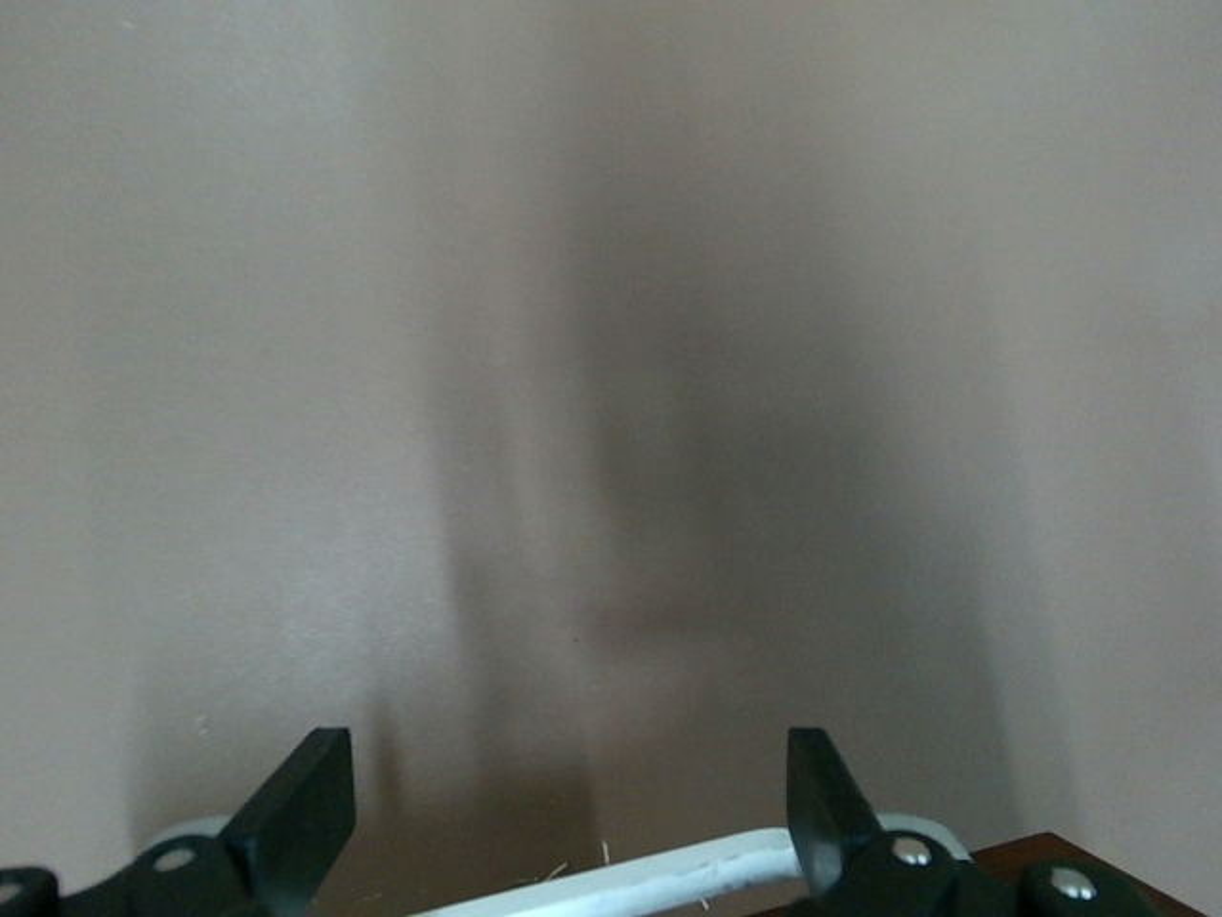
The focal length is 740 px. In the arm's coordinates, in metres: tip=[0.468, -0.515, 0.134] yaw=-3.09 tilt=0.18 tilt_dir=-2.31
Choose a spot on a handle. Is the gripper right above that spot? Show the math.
Handle: pixel (631, 881)
Spot straight below the gripper: (548, 634)
Offset right in the picture ≈ 0.013 m
Offset up in the picture ≈ -0.033 m
Picture right, in the arm's axes = (cos(yaw), sin(yaw)) = (cos(-3.09), sin(-3.09)) = (-0.999, -0.052)
Picture up, in the arm's axes = (-sin(yaw), cos(yaw)) = (0.052, -0.999)
Move = offset right × picture right + offset up × picture up = 0.013 × (-0.999, -0.052) + (-0.033) × (0.052, -0.999) = (-0.015, 0.032) m
Target = tip + move = (0.468, -0.515) + (-0.015, 0.032) = (0.453, -0.483) m
Distance to move = √((-0.015)² + 0.032²) = 0.035 m
Lined up (within 0.02 m)? 0.035 ≥ 0.02, so no
